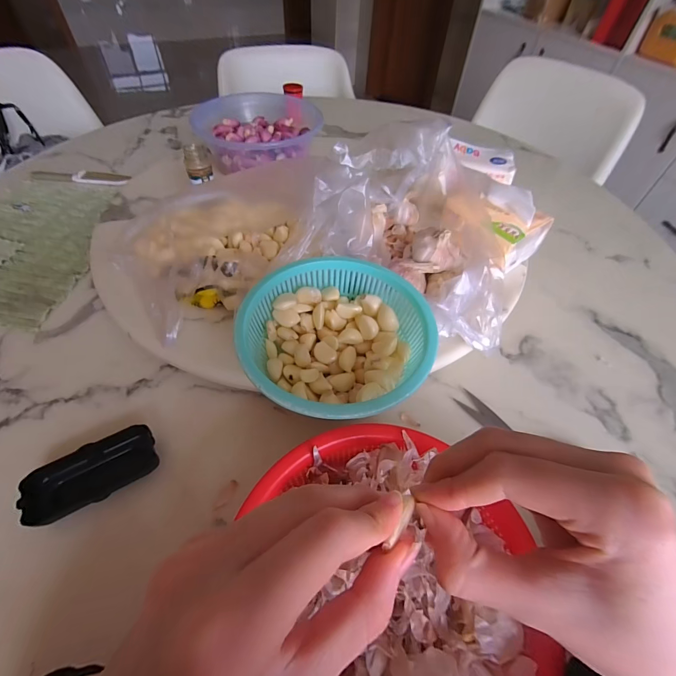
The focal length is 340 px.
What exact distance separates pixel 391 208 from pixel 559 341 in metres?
0.308

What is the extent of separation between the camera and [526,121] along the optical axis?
3.300 ft

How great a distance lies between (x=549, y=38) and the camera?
1424 mm

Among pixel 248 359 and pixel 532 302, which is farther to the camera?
pixel 532 302

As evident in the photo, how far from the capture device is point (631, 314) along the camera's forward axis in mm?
496

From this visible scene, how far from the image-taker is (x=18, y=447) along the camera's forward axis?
1.135 ft

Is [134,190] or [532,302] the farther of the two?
[134,190]

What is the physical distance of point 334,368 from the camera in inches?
14.24

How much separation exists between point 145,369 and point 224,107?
0.530 metres

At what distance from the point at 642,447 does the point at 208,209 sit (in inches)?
24.39

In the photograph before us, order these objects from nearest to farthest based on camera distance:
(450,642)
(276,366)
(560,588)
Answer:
1. (560,588)
2. (450,642)
3. (276,366)

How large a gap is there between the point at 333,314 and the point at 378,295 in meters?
0.056

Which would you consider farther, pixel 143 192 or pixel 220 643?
pixel 143 192

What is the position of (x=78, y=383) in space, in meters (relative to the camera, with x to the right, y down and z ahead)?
(-0.306, 0.054, 0.401)

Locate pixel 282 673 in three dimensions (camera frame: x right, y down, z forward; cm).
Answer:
(-1.6, 9.6, 9.7)

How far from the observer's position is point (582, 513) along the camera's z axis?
10.4cm

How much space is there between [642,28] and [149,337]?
182.5 cm

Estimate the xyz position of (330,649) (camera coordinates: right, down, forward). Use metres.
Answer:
(-0.002, 0.095, 0.104)

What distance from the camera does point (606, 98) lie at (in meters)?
0.877

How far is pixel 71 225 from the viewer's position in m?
0.572

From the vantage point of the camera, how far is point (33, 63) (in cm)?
86.4

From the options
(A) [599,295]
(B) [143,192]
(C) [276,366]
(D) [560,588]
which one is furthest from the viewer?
(B) [143,192]

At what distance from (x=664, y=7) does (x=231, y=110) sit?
1.507 m
